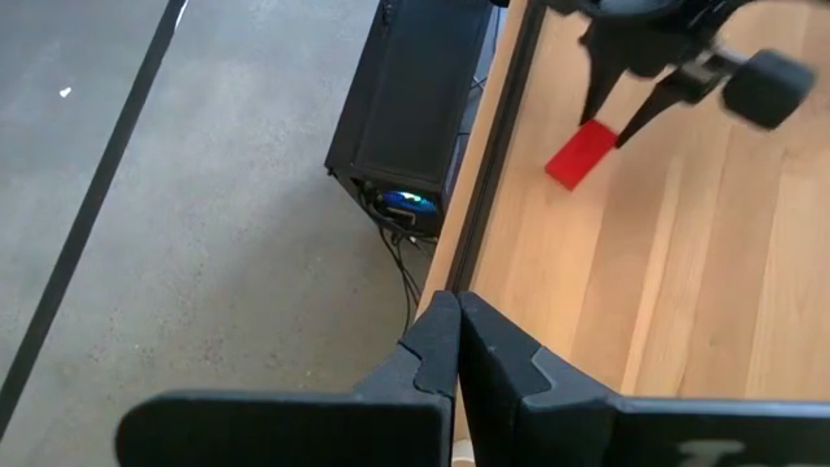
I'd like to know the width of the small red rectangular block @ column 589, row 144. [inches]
I'd estimate 1.2 inches.
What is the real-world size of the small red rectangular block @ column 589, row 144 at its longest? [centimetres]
around 6.0 centimetres
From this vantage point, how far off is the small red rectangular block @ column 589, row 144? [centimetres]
36.7 centimetres.
